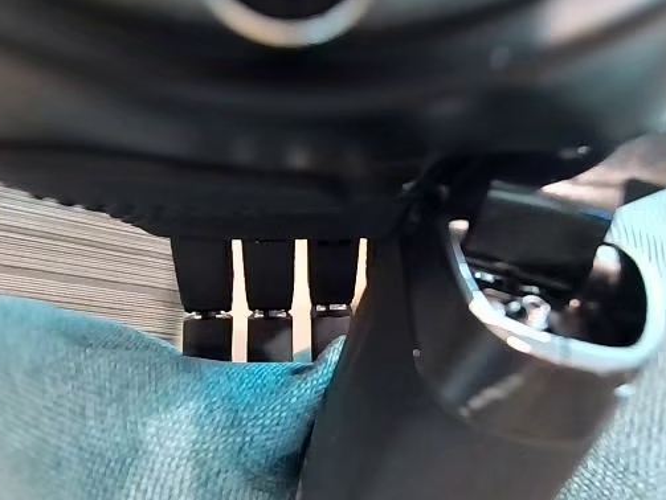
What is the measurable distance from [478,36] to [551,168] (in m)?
0.023

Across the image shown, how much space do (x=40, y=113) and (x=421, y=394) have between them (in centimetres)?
6.4

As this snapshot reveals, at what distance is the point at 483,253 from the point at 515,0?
1.28 inches

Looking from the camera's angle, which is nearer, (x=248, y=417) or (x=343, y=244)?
(x=248, y=417)

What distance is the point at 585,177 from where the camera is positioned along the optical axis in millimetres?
63

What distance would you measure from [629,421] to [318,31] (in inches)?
4.10

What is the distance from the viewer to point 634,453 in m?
0.089

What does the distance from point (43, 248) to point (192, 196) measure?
60.9 cm

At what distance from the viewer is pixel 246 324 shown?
13.3 cm

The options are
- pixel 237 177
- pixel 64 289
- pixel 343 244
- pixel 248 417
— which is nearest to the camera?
pixel 237 177

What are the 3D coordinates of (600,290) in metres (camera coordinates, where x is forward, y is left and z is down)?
(0.062, -0.040, 0.006)

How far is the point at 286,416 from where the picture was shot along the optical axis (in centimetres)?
8.2

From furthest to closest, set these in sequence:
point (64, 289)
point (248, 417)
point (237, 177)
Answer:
point (64, 289) > point (248, 417) > point (237, 177)

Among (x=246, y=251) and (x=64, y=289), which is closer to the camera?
(x=246, y=251)

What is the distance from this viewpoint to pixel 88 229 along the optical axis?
1.868 ft

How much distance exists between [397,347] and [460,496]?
2.6 centimetres

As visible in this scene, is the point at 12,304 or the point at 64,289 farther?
the point at 64,289

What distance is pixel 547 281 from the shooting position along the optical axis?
0.064m

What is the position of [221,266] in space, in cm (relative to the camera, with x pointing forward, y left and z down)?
(12.4, 3.5, 0.5)

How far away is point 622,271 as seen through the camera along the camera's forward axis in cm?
6.2

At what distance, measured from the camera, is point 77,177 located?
58 mm

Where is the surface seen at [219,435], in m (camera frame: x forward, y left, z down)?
(0.079, 0.024, 0.038)

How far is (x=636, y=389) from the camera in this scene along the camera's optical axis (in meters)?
0.095
